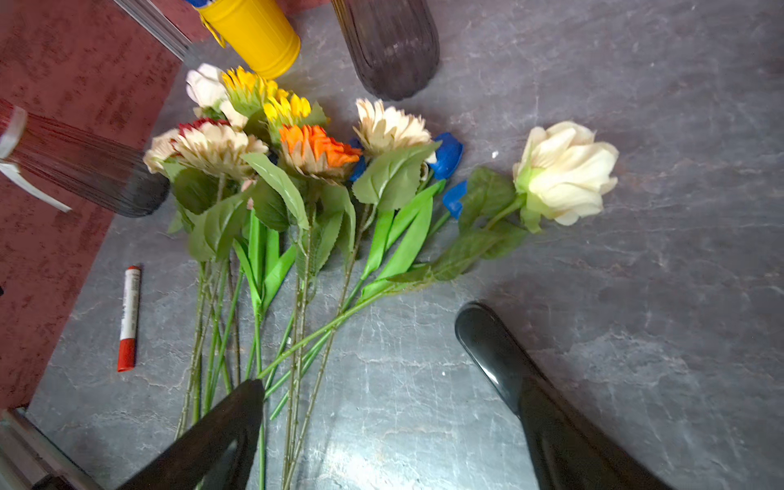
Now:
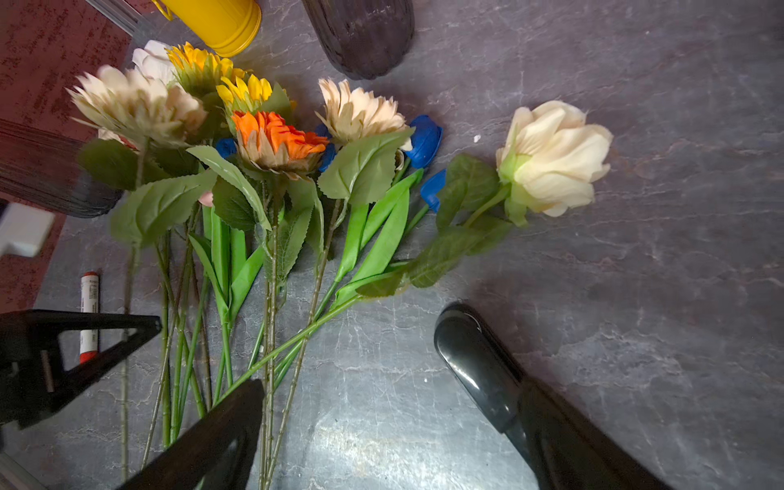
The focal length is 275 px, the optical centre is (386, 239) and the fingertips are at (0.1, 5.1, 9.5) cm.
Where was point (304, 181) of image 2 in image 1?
[339, 187]
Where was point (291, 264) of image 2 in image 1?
[323, 261]
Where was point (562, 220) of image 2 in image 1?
[574, 229]
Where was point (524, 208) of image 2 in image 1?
[538, 215]
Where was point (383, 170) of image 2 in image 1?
[409, 179]
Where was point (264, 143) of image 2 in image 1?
[308, 152]
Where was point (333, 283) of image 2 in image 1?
[358, 281]
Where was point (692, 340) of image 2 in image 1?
[698, 342]
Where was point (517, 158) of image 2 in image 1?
[532, 171]
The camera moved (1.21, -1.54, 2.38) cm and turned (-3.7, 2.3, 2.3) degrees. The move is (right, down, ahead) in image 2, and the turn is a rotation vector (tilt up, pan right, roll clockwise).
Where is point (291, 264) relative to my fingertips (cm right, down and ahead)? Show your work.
Same point in image 1: (323, 261)
Lens distortion: small
Corrected for the turn = (323, 261) rotated by (3.7, -2.3, -2.3) degrees = (312, 246)
Shift in x = 312 - 291 = 21 px
Pixels from centre = 312 - 386 = -74 px
Depth = (focal length * move right - pixels from centre * move ahead) / shift = (275 * 1.21 - (-74) * 2.38) / 21 = (332.75 - (-176.12)) / 21 = 508.87 / 21 = 24.2 cm
Right of the camera = (x - centre x) * depth / focal length = (291 - 386) * 24.2 / 275 = -8.4 cm
Down from the camera = (y - centre y) * depth / focal length = (264 - 239) * 24.2 / 275 = 2.2 cm
Offset = (right, down, depth) - fingertips = (-8.4, 2.2, 24.2) - (0.1, 5.1, 9.5) = (-8.5, -2.9, 14.7) cm
Between the fingers? no
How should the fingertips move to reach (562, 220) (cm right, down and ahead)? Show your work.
Same point in image 1: (574, 229)
Lens distortion: small
Corrected for the turn = (574, 229) rotated by (3.7, -2.3, -2.3) degrees = (558, 204)
Shift in y = 204 - 220 = -16 px
Pixels from centre = 204 - 239 = -35 px
Depth = (focal length * move down - pixels from centre * move ahead) / shift = (275 * (-1.54) - (-35) * 2.38) / (-16) = (-423.5 - (-83.3)) / (-16) = -340.2 / (-16) = 21.3 cm
Right of the camera = (x - centre x) * depth / focal length = (562 - 386) * 21.3 / 275 = 13.6 cm
Down from the camera = (y - centre y) * depth / focal length = (220 - 239) * 21.3 / 275 = -1.5 cm
Offset = (right, down, depth) - fingertips = (13.6, -1.5, 21.3) - (0.1, 5.1, 9.5) = (13.5, -6.6, 11.8) cm
Between the fingers? no
